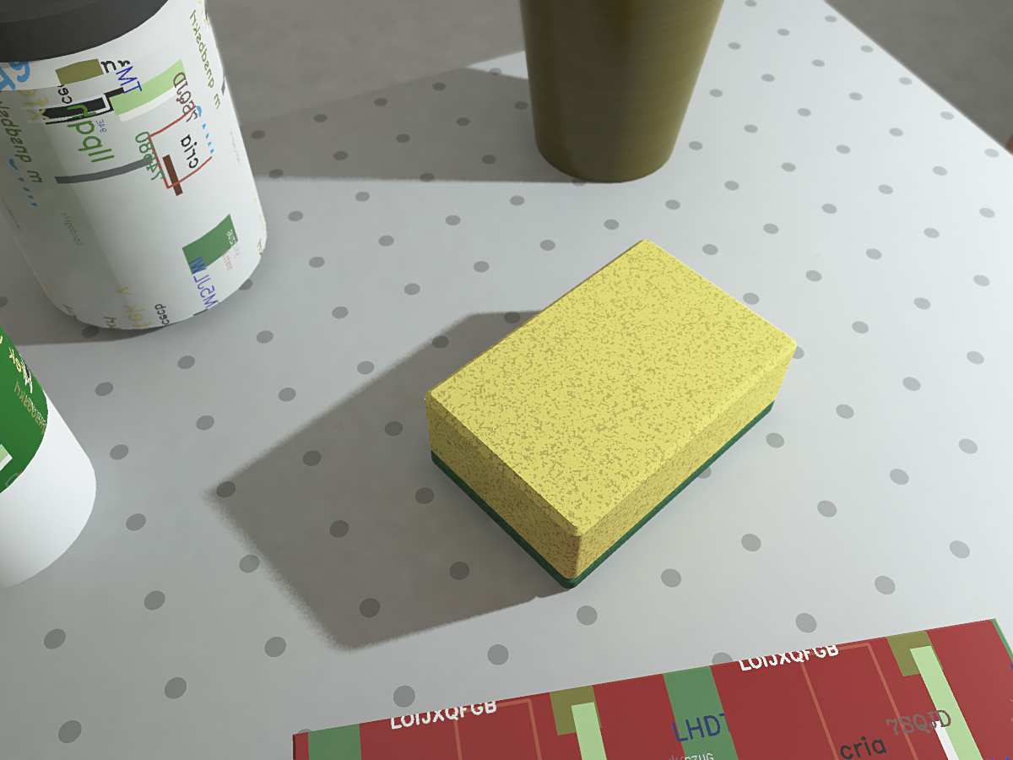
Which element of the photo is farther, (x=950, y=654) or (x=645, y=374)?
(x=645, y=374)

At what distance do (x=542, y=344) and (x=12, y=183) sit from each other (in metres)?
0.17

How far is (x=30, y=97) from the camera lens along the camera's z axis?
25.4 cm

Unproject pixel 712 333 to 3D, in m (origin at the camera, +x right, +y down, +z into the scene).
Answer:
(0.065, -0.015, 0.292)

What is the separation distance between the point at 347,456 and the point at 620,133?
0.552ft

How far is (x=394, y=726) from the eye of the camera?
8.54 inches

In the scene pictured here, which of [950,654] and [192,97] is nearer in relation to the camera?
[950,654]

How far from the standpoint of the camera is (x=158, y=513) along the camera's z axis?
294 mm

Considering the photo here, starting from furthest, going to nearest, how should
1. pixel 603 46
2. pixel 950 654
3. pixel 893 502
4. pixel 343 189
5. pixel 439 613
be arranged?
pixel 343 189 > pixel 603 46 > pixel 893 502 > pixel 439 613 > pixel 950 654

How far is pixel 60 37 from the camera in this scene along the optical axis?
24.7 centimetres

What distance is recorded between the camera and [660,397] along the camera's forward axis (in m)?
0.28

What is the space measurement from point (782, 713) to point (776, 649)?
0.05 m

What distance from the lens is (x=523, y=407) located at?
0.899ft

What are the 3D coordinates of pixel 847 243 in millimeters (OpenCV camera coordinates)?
(137, -55, 369)

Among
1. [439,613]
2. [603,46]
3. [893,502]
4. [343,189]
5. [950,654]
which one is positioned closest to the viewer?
[950,654]

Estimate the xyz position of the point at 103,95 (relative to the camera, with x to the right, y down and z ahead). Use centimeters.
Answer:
(-11.4, -8.1, 26.1)

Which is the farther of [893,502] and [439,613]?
[893,502]

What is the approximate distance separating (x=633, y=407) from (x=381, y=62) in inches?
73.22

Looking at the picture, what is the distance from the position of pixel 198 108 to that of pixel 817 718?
0.814 feet

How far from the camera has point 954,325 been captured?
34.3 cm

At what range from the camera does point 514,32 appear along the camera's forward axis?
6.712 feet

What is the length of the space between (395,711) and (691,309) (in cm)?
15.2

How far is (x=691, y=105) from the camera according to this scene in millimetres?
423
